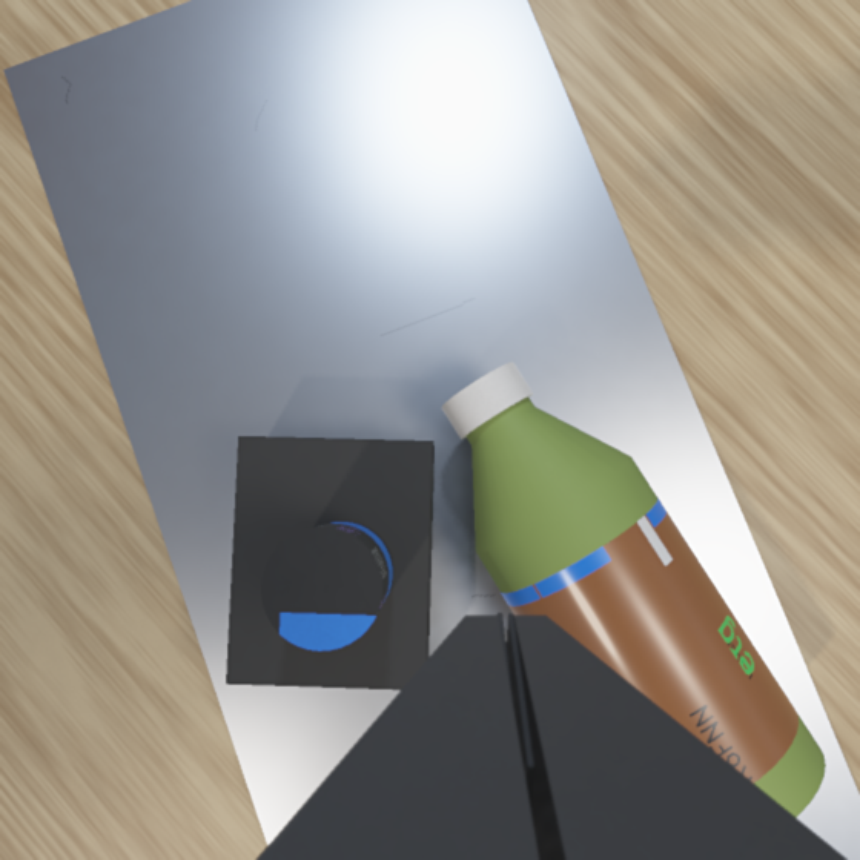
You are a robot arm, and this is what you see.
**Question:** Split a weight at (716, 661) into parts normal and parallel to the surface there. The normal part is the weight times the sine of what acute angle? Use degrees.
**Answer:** roughly 65 deg

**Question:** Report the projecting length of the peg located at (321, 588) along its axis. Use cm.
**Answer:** roughly 4.6 centimeters

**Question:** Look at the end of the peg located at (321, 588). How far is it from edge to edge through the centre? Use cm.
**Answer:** roughly 3.4 centimeters

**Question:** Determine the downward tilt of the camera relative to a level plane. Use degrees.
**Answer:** roughly 85 deg

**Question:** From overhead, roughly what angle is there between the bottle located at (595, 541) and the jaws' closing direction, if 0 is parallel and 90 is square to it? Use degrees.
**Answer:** roughly 58 deg

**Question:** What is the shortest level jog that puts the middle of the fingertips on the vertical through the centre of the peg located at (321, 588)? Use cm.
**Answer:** roughly 4.2 centimeters

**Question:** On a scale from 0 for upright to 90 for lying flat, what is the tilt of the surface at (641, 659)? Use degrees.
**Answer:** roughly 79 deg

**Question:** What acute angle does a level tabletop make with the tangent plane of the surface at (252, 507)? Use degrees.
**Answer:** roughly 0 deg

